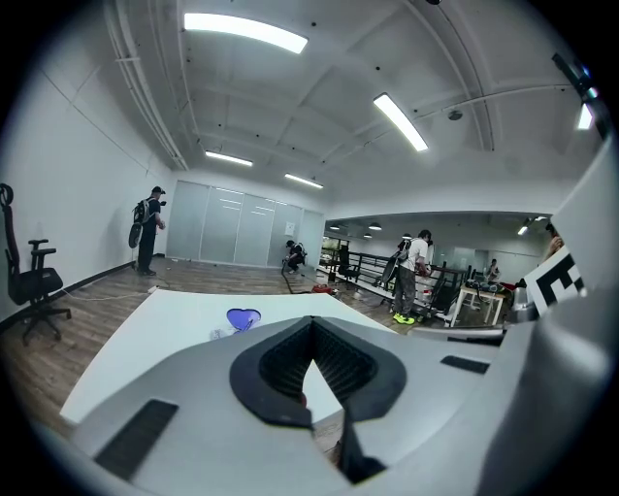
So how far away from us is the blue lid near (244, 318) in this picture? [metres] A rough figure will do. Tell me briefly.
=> Somewhere near 0.4 m.
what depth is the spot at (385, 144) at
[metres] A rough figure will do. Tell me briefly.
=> About 2.8 m from the camera.
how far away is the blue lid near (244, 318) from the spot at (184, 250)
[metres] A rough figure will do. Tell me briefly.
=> Straight line: 4.8 m.
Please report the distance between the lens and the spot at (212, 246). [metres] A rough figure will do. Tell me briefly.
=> Roughly 4.0 m.
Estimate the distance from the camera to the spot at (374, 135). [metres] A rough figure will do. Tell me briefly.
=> Roughly 2.7 m from the viewpoint.
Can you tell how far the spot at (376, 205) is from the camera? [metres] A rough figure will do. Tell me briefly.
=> The depth is 3.7 m.
